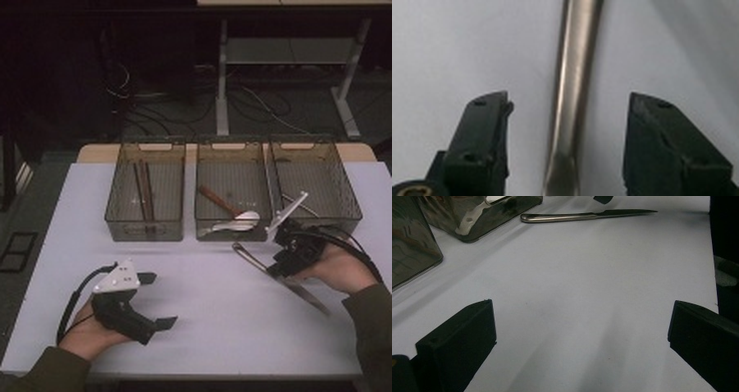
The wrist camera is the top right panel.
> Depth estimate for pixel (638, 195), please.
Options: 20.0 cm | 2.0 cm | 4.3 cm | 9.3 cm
9.3 cm
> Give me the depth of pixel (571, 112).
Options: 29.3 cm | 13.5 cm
13.5 cm
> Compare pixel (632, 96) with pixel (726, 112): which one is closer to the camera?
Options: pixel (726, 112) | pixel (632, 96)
pixel (632, 96)
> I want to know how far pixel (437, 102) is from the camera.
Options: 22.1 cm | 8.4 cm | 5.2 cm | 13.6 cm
13.6 cm
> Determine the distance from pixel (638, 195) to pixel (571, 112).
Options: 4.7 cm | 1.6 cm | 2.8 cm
4.7 cm
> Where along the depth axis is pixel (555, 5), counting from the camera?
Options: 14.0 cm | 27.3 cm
14.0 cm
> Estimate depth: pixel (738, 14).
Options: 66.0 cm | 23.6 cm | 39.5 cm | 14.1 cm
14.1 cm
